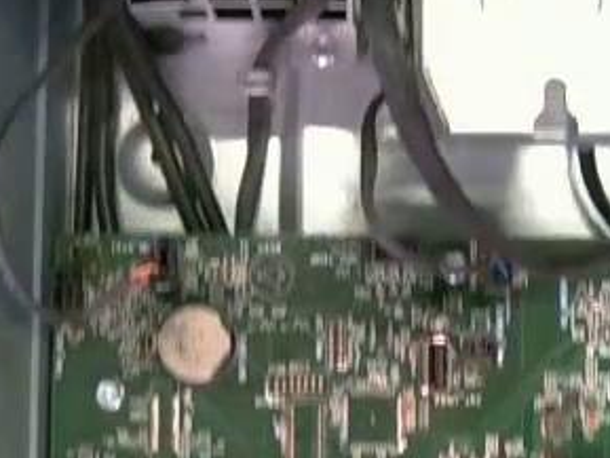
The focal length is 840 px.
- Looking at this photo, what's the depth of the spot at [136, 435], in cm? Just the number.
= 22.9
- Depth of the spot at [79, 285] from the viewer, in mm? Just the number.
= 233
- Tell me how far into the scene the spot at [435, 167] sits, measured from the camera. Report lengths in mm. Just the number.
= 170
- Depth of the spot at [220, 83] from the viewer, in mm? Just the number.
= 258
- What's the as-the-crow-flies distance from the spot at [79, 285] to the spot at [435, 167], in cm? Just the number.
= 11.2
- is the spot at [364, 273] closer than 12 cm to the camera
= no
